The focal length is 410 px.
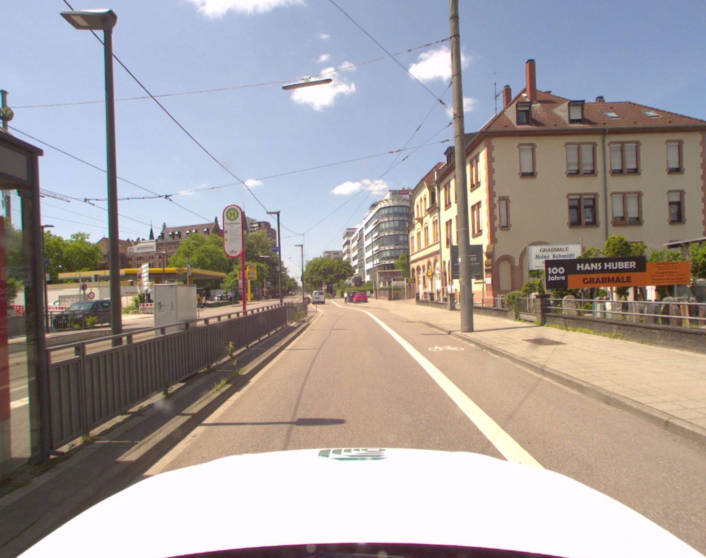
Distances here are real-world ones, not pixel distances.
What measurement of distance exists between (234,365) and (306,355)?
91.6 inches

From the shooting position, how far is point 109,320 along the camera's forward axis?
4.67 meters

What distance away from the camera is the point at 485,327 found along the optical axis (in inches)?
565

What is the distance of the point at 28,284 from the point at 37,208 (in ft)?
2.05

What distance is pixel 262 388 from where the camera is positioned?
657 cm

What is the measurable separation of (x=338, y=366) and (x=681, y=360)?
5.99 meters

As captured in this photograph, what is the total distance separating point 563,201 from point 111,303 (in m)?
28.6

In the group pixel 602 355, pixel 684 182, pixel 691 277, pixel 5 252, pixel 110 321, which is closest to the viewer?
pixel 5 252

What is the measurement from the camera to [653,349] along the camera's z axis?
27.5 ft

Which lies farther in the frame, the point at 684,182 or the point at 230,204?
the point at 684,182

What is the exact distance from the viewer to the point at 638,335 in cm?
943

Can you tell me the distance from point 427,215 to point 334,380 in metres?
39.4

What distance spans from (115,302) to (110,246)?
0.64 m

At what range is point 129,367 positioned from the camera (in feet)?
15.3

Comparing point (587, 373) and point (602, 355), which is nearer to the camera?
point (587, 373)

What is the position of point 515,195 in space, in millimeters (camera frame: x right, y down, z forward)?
(10574, -5330, 27361)

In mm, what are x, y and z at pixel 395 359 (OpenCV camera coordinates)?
(921, 1733, 9030)

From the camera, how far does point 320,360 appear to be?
8.98 m

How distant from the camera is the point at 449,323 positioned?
1680 centimetres

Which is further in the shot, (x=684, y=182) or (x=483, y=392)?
(x=684, y=182)

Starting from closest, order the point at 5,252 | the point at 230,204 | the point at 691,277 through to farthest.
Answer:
the point at 5,252 < the point at 230,204 < the point at 691,277

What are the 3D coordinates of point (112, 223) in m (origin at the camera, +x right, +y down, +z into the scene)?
(-2.82, -0.63, 4.82)

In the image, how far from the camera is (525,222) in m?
27.3
